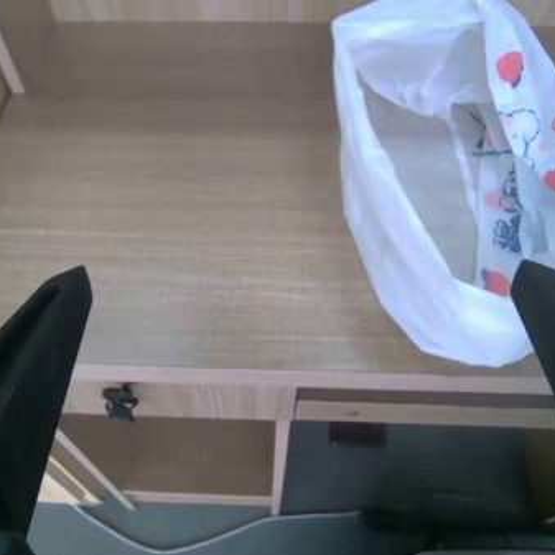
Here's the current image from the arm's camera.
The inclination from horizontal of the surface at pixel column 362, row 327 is 0°.
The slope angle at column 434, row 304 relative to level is 87°.
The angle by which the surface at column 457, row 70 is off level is 82°.
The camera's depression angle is 54°.
